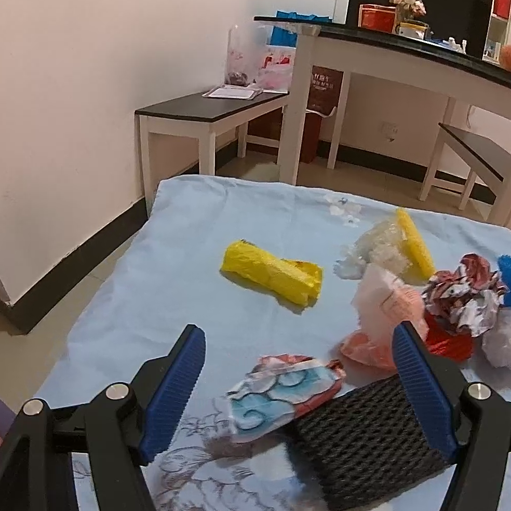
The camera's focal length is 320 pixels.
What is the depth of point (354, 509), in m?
0.134
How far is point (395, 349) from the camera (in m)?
0.111
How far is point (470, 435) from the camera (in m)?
0.058
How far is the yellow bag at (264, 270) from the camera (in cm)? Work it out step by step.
Physical size ≈ 9.4 cm
Endpoints: (223, 257), (320, 289)
Size in the image = √((320 − 223)² + (289 − 257)²) = 102 px
Depth = focal length × physical size / size in the image = 320 × 9.4 / 102 = 29.5 cm
